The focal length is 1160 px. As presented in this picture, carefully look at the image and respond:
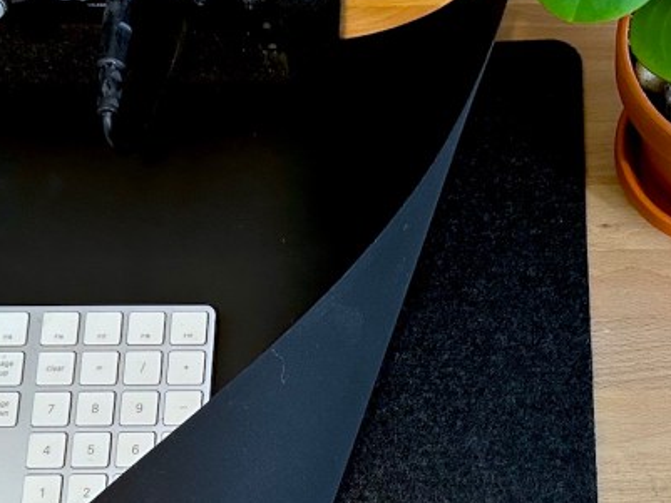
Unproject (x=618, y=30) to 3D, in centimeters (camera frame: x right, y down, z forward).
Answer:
(14, -11, 57)

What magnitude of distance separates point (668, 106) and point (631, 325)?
122 mm

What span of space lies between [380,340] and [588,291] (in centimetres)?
12

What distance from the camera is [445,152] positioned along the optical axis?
55 centimetres

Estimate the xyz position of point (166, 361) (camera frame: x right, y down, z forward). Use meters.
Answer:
(-0.08, 0.06, 0.59)

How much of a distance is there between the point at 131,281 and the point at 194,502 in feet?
0.50

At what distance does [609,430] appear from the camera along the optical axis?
0.57 metres

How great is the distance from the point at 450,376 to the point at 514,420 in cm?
4

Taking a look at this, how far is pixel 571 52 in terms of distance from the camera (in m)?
0.67

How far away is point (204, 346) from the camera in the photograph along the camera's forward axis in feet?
1.94

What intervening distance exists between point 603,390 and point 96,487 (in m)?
0.26

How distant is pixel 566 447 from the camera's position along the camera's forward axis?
571 millimetres

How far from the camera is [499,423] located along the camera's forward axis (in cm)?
58

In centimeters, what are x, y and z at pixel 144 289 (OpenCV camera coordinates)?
(-10, 2, 62)

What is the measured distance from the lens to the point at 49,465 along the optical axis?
571 mm

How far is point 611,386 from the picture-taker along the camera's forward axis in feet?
1.91

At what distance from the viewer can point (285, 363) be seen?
517 millimetres
